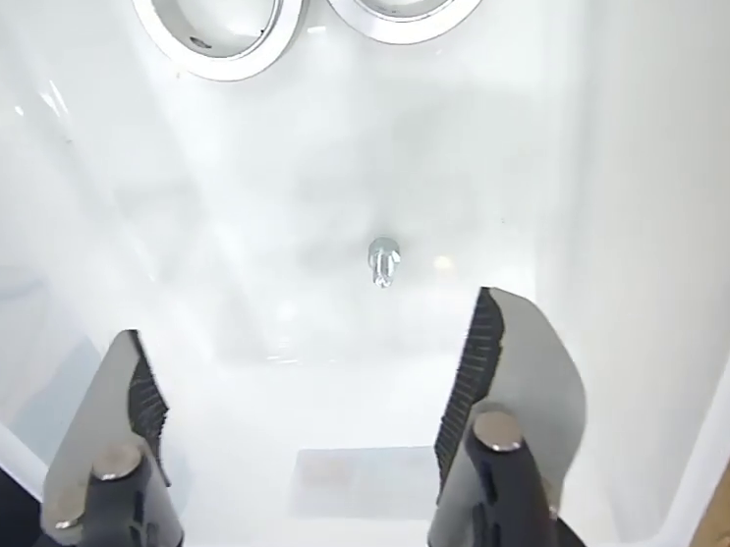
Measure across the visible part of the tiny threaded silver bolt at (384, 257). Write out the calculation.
Actual span ≈ 2.0 cm
Endpoints: (384, 237), (384, 287)
Span in the image = 287 − 237 = 50 px
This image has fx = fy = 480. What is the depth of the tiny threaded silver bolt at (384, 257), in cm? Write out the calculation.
Distance = focal length × actual span ÷ span in the image = 480 × 2.0 ÷ 50 = 19.2 cm
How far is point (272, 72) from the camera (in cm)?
15.0
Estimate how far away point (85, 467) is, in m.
0.088
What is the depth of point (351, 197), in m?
0.176
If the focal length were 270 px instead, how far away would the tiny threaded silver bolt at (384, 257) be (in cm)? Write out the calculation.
Distance = focal length × actual span ÷ span in the image = 270 × 2.0 ÷ 50 = 10.8 cm
